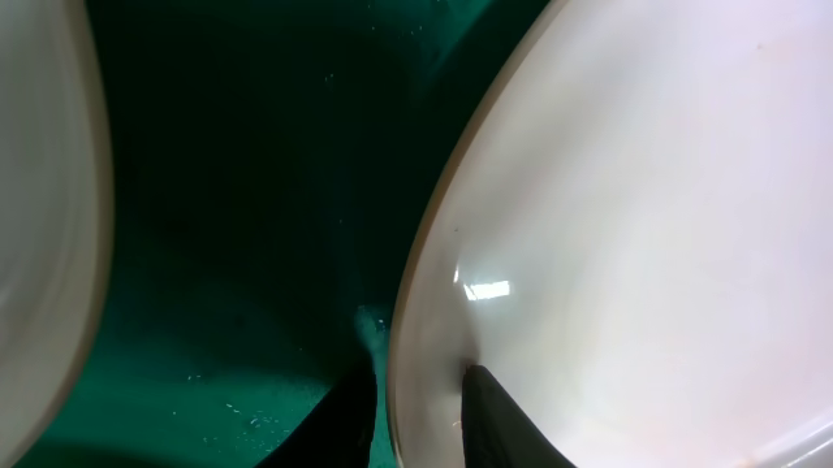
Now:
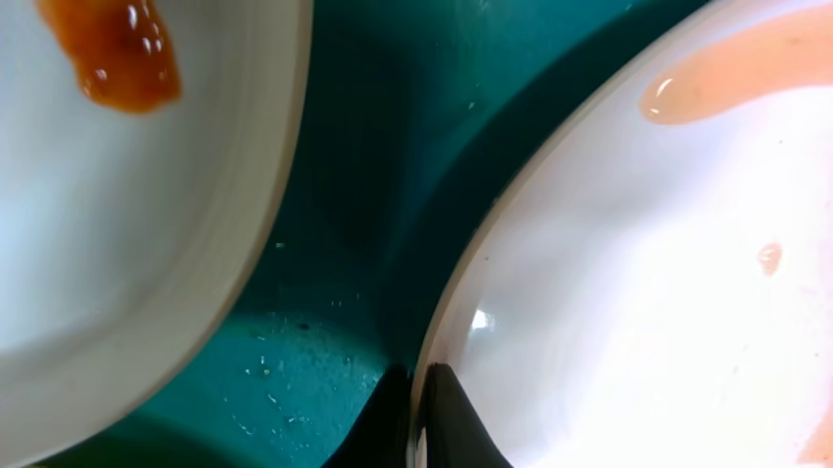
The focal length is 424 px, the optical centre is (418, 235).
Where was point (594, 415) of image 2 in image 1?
[579, 372]
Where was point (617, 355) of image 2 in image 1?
[593, 305]
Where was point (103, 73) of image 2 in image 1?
out of view
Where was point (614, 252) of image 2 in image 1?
[568, 192]
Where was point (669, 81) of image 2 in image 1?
out of view
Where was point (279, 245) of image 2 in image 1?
moved
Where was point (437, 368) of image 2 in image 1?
on the gripper
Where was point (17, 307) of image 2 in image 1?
out of view
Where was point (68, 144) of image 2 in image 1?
out of view
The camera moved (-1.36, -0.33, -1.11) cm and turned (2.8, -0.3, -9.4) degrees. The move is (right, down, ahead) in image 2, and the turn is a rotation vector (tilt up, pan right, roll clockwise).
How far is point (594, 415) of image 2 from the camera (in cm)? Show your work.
In image 1: (579, 372)
Lens distortion: small
With the camera's turn undone = (579, 372) rotated by (-2.8, 0.3, 9.4) degrees = (558, 421)
Shift in x = 558 - 594 = -36 px
Pixels from centre = 558 - 418 = 140 px
Depth = (focal length * move right - pixels from centre * move ahead) / shift = (424 * (-1.36) - 140 * (-1.11)) / (-36) = (-576.64 - (-155.4)) / (-36) = -421.24 / (-36) = 11.7 cm
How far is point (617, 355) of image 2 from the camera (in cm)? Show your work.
In image 1: (593, 305)
Lens distortion: small
With the camera's turn undone = (593, 305) rotated by (-2.8, 0.3, 9.4) degrees = (582, 355)
Shift in x = 582 - 617 = -35 px
Pixels from centre = 582 - 418 = 164 px
Depth = (focal length * move right - pixels from centre * move ahead) / shift = (424 * (-1.36) - 164 * (-1.11)) / (-35) = (-576.64 - (-182.04)) / (-35) = -394.6 / (-35) = 11.3 cm
